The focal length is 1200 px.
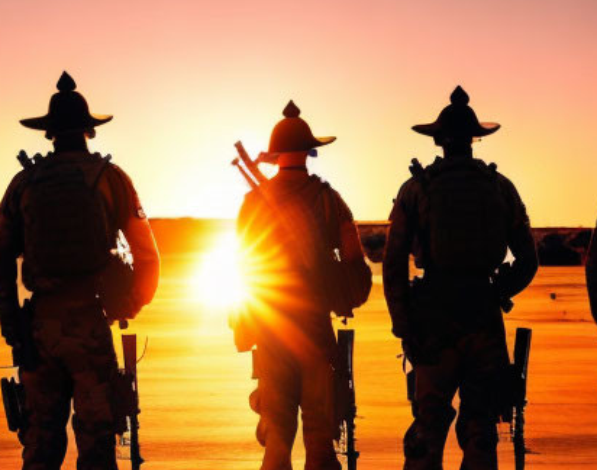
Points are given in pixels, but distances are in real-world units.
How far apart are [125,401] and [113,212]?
0.99 m

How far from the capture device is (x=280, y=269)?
6905mm

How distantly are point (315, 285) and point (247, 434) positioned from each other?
7694 mm

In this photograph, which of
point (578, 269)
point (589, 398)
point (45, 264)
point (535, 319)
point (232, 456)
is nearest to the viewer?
point (45, 264)

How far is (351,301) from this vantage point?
274 inches

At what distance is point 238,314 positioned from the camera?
6.98 metres

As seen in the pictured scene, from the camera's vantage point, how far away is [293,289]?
22.5 feet

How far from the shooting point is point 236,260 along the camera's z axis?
7.13m

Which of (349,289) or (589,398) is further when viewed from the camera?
(589,398)

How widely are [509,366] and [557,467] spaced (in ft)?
18.1

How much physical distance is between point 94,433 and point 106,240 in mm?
983

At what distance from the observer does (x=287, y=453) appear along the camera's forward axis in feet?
22.3

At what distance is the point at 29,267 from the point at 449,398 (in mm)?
2481

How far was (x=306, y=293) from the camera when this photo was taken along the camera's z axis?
6853 millimetres

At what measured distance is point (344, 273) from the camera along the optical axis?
6922mm

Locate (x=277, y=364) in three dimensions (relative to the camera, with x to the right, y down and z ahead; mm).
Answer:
(-120, 738, 6812)

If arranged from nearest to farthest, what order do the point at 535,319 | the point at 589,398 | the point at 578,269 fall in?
the point at 589,398 → the point at 535,319 → the point at 578,269

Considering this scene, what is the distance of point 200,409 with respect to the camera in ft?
53.1

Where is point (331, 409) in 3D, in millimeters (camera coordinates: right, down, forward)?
(185, 999, 6861)

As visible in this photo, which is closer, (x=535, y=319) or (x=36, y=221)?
(x=36, y=221)

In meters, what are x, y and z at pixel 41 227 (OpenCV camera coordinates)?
(-1.31, -0.04, 6.09)

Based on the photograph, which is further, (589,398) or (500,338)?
(589,398)

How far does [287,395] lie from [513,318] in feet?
85.7
